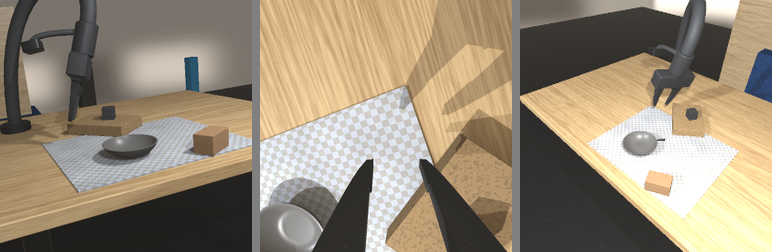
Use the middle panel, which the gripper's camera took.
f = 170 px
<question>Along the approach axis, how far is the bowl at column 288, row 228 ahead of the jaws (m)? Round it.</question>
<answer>0.03m from the fingertips.</answer>
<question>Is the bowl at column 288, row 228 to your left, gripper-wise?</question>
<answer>Yes.</answer>
